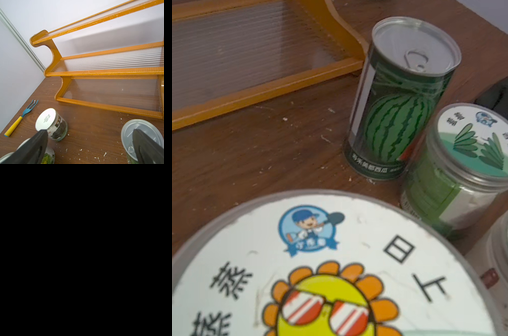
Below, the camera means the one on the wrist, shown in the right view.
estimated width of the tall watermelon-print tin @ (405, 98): 6.8 cm
